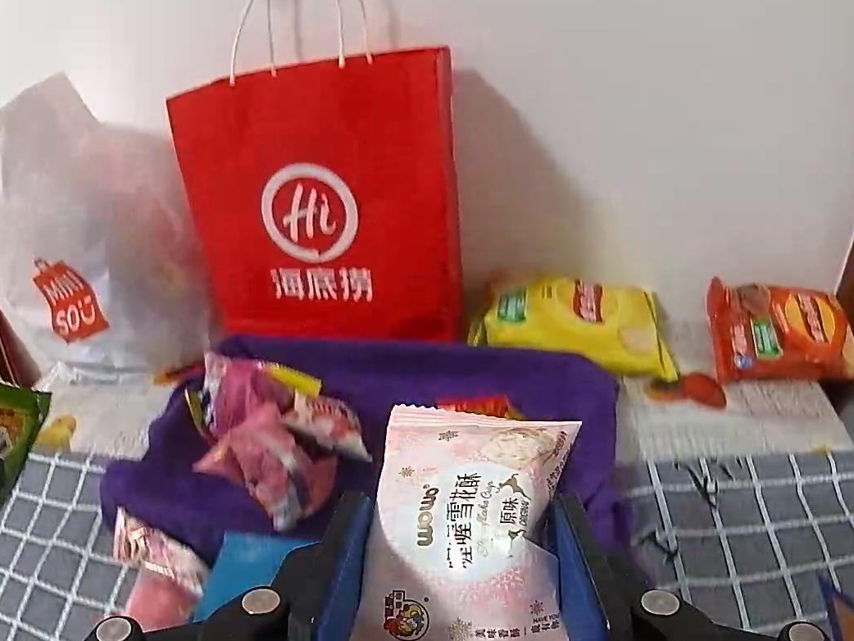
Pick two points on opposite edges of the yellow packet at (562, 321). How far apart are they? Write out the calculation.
True size ≈ 16.7 cm
Opposite edges: (485, 311), (662, 335)
Size in the image = √((662 − 485)² + (335 − 311)²) = 179 px
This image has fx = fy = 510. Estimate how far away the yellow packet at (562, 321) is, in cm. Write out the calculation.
Depth = focal length × true size ÷ size in the image = 510 × 16.7 ÷ 179 = 47.6 cm
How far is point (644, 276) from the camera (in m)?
0.506
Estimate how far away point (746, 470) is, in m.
0.341
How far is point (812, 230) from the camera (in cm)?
44.3
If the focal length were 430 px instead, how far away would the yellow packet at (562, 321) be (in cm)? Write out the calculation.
Depth = focal length × true size ÷ size in the image = 430 × 16.7 ÷ 179 = 40.1 cm
